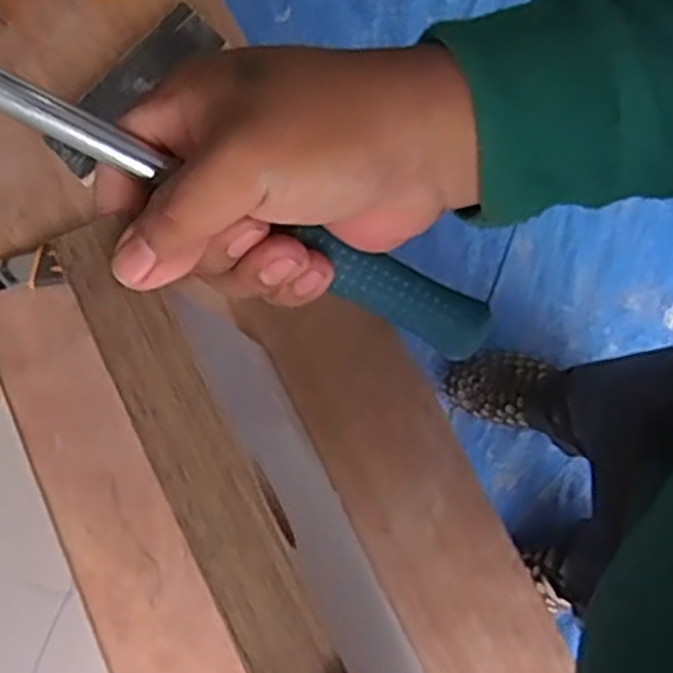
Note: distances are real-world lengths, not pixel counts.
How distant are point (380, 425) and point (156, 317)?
1.423 feet

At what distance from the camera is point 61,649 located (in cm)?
65.3

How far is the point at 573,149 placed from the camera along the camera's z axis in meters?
0.282

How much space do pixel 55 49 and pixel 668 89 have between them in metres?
0.589

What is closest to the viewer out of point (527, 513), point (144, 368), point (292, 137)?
point (292, 137)

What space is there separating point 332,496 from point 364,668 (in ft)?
0.433

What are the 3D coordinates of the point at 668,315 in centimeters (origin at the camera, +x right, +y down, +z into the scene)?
(49.6, -3.5, 131.8)

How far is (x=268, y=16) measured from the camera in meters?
1.356

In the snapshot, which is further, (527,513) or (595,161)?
(527,513)

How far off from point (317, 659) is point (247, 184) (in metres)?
0.149

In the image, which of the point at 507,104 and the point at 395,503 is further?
the point at 395,503

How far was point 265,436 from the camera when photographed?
2.293 feet

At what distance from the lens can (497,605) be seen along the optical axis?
2.281 feet

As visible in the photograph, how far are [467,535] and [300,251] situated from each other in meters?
0.467

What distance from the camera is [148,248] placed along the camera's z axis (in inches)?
10.71

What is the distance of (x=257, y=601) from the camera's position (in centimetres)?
27.5

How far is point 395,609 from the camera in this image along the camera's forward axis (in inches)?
27.50

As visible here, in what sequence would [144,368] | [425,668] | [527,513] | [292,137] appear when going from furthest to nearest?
[527,513] > [425,668] > [144,368] > [292,137]

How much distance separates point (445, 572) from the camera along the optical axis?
699mm

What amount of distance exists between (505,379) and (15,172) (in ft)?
2.598

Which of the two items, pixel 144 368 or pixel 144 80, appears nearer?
pixel 144 368

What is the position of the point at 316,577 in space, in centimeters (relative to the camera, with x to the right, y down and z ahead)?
(-1.7, 19.1, 69.7)

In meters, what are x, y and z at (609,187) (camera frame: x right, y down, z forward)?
(0.094, -0.052, 0.296)
